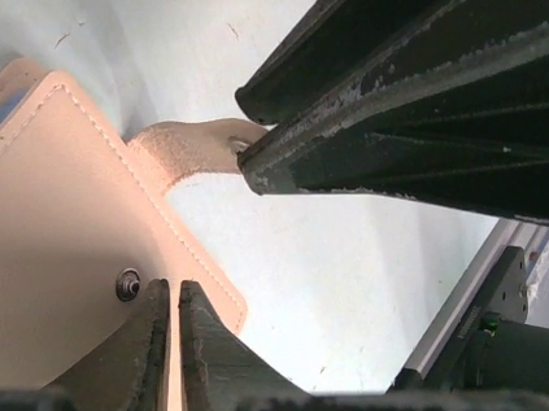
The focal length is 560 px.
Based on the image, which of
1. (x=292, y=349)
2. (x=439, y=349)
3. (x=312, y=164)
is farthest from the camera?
(x=439, y=349)

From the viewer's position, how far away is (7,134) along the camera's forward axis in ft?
0.362

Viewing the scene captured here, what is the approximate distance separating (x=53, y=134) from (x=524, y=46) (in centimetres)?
9.0

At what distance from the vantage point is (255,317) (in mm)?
217

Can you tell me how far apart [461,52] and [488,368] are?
0.325 metres

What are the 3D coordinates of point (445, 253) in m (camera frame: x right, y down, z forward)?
(0.103, 0.030, 0.364)

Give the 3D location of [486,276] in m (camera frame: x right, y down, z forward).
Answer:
(0.145, 0.051, 0.418)

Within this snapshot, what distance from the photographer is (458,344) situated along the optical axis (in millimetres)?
367

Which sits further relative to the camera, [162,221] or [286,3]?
[286,3]

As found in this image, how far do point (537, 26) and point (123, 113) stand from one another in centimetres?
11.3

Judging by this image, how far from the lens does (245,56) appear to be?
203 millimetres

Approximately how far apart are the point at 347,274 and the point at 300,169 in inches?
6.04

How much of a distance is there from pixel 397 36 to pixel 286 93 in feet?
0.122

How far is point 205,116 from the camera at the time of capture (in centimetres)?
18.8

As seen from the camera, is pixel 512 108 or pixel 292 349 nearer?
pixel 512 108

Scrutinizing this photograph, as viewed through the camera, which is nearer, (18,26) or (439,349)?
(18,26)

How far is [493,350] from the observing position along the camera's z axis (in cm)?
37.3

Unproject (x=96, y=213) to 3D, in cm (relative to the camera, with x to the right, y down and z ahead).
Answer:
(-4.3, 0.2, 12.9)

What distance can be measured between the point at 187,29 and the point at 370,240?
15.0cm

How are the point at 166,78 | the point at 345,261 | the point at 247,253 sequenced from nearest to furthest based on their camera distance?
the point at 166,78, the point at 247,253, the point at 345,261

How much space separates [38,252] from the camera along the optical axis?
0.118 m

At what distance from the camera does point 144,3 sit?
0.539 feet

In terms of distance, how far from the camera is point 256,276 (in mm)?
216
